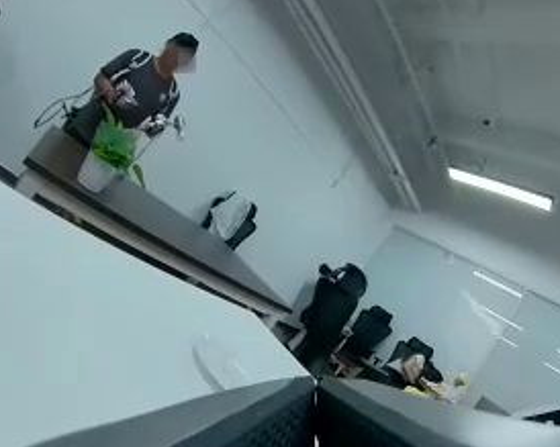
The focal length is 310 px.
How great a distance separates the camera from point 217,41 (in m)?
2.790

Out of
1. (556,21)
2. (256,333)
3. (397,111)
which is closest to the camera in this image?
(256,333)

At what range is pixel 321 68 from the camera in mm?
3531

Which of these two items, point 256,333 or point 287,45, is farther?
point 287,45

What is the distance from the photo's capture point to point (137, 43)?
7.966ft

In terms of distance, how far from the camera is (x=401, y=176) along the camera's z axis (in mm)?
4053

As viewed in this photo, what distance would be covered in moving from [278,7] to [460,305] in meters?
4.302

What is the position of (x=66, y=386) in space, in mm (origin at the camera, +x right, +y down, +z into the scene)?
(-197, 147, 237)

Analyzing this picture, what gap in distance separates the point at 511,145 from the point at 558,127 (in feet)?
2.055

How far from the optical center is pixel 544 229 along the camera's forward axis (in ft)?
11.129

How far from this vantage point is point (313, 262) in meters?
4.443

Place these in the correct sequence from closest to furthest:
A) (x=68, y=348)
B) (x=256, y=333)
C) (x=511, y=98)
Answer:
(x=68, y=348) → (x=256, y=333) → (x=511, y=98)

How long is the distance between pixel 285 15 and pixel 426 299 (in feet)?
13.276

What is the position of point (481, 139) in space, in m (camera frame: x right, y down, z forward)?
(2.629, -1.122, 3.513)

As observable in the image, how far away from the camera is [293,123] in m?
3.563

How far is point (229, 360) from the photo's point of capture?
520mm

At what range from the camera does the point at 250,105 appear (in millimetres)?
3207

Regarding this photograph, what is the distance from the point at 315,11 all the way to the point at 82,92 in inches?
85.28

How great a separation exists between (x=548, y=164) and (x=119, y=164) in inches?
162.70

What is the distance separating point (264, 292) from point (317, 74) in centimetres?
304.9

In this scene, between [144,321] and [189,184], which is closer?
[144,321]

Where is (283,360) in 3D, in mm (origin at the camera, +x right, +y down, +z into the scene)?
(4, 337, 724)
